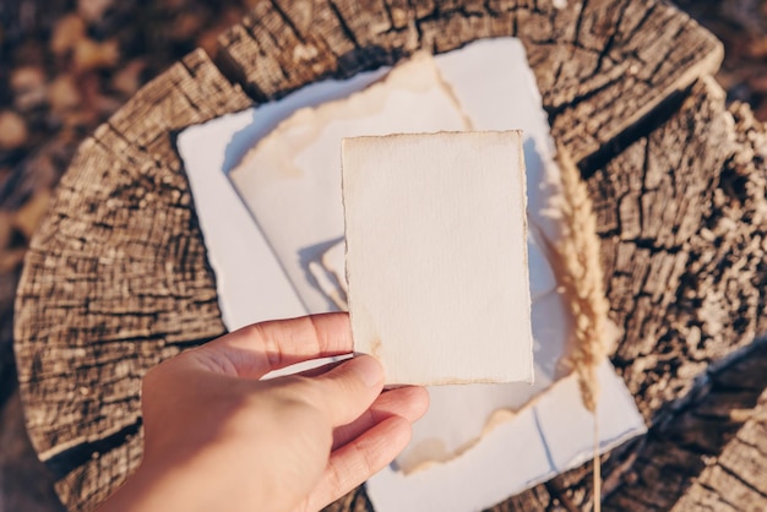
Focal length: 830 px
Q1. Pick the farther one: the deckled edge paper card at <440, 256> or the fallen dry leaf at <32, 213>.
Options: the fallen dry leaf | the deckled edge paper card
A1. the fallen dry leaf

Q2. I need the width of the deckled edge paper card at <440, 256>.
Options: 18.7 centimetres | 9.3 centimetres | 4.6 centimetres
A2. 9.3 centimetres

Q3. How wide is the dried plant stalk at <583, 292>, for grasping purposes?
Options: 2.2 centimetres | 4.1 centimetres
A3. 2.2 centimetres

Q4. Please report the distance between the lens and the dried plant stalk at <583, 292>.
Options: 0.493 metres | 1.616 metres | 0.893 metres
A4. 0.493 metres

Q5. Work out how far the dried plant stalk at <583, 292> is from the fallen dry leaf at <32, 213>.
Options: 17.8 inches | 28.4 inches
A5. 17.8 inches

